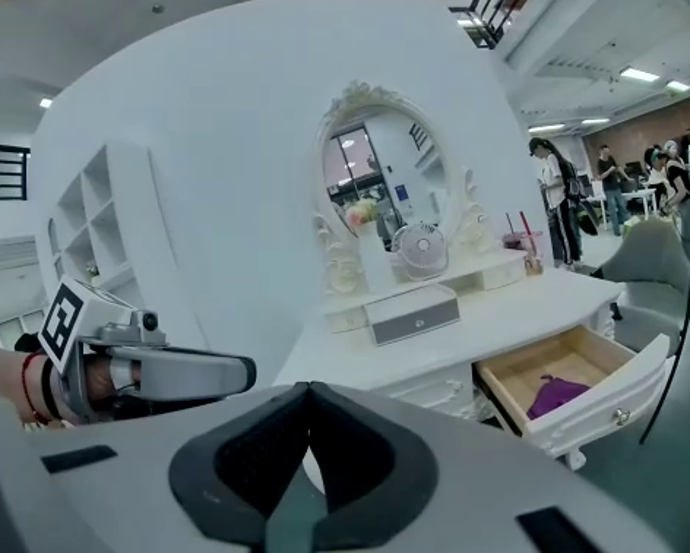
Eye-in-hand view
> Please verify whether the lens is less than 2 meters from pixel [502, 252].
Yep
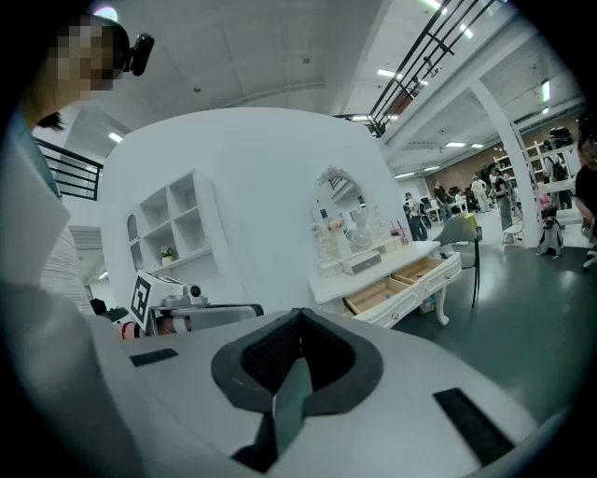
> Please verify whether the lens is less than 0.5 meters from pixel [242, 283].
Nope
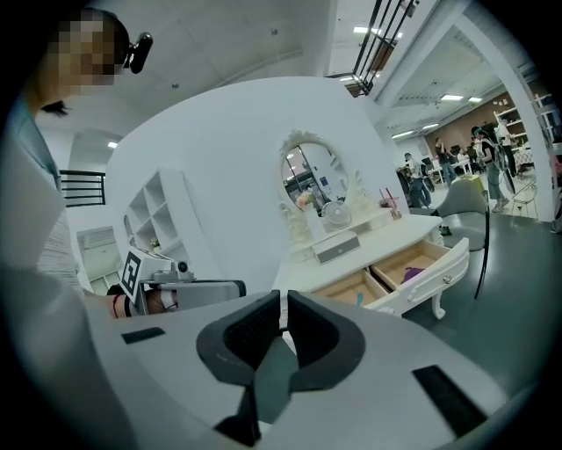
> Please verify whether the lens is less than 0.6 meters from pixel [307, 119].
Nope
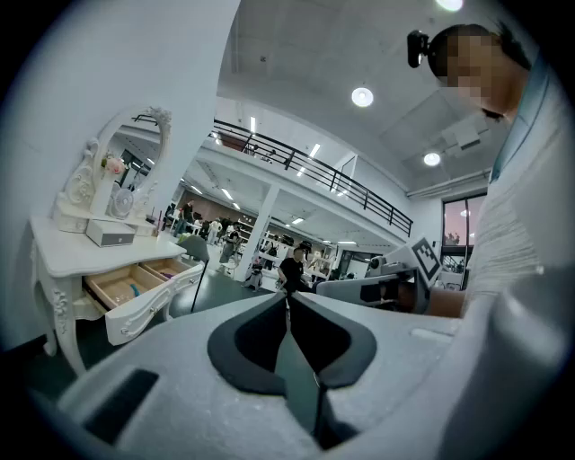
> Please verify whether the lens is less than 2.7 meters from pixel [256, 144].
Nope
